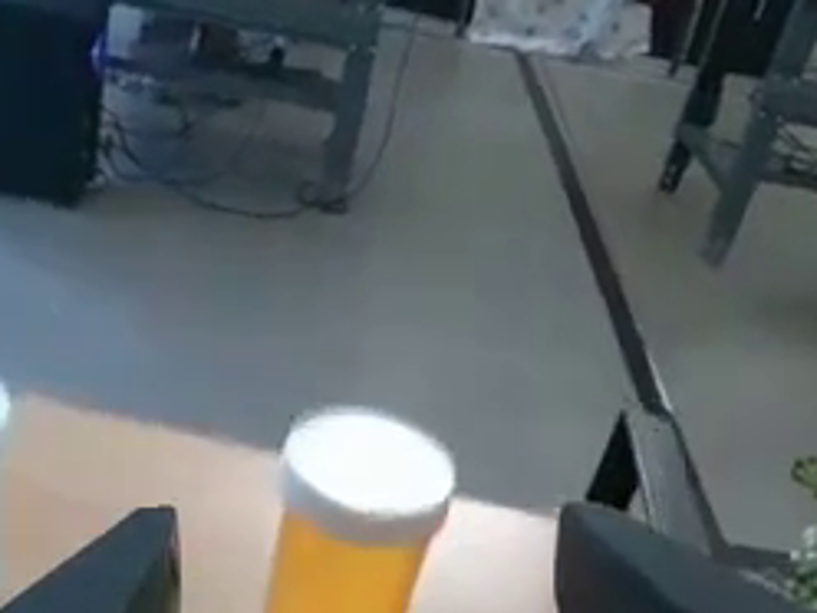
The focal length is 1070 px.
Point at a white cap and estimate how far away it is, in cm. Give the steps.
Pixel: (364, 466)
Endpoints: (284, 477), (452, 477)
Span in the image = 452 - 284 = 168 px
True span ≈ 2.6 cm
Distance = focal length · true span / span in the image = 1070 · 2.6 / 168 = 16.6 cm
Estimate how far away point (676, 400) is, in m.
2.434
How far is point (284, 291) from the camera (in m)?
2.521
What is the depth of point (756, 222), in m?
3.512
